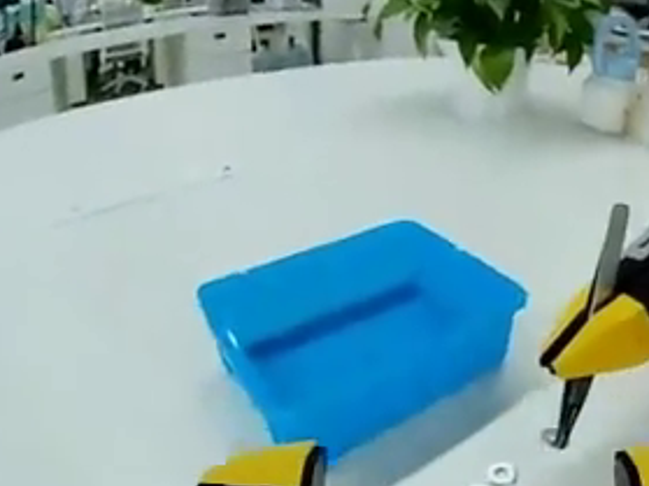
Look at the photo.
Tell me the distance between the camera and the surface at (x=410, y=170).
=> 58.1 cm.
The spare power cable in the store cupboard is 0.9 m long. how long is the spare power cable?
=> The spare power cable is 0.9 m long.
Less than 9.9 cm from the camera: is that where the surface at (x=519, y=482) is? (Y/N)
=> N.
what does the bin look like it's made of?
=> Moulded plastic
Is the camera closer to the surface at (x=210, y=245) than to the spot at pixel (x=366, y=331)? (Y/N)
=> N.
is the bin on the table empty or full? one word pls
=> Empty
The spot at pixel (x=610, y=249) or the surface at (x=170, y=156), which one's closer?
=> The spot at pixel (x=610, y=249).
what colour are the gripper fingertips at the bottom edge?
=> They're yellow with some black.
